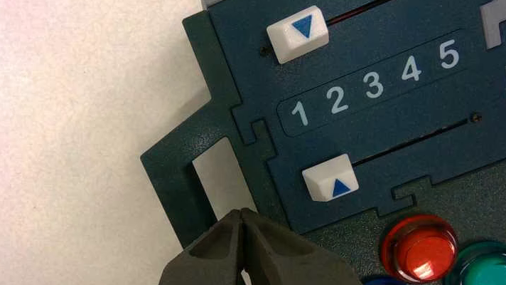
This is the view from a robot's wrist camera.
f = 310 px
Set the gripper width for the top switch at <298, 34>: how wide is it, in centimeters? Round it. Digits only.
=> 2
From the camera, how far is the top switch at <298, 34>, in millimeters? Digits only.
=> 101
